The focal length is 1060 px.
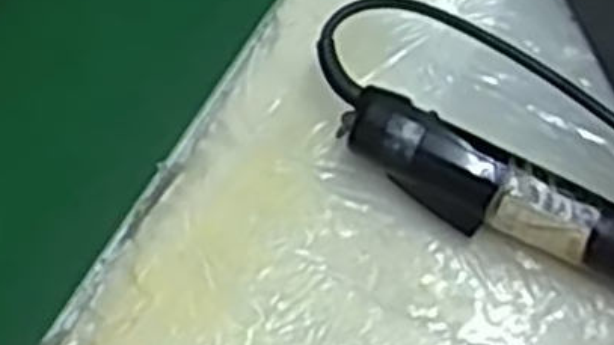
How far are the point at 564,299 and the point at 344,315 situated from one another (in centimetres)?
10.9

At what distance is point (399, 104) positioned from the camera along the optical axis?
53.5 cm

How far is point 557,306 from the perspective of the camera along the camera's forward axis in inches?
20.77

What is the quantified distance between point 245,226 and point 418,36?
14.7 cm

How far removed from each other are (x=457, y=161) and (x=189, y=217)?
0.139 m

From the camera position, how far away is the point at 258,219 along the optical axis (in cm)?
54.6

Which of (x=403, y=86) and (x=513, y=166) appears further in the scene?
(x=403, y=86)

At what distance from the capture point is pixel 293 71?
22.73 inches

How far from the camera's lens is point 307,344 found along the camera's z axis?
518 millimetres

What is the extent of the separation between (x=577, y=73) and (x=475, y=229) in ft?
0.393

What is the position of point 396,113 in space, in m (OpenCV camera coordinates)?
(0.045, -0.030, 0.527)

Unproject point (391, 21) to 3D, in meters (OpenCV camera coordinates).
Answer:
(0.048, -0.086, 0.594)

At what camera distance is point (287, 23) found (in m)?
0.594

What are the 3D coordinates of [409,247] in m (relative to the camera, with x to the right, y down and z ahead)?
(0.052, 0.038, 0.542)

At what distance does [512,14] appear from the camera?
23.59 inches

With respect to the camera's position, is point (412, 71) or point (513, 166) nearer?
point (513, 166)

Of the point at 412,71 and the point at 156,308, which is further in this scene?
the point at 412,71

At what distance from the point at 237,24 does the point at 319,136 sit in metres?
0.212

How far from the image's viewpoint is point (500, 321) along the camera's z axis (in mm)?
525

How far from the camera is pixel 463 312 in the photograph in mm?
526

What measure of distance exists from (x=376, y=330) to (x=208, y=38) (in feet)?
1.001
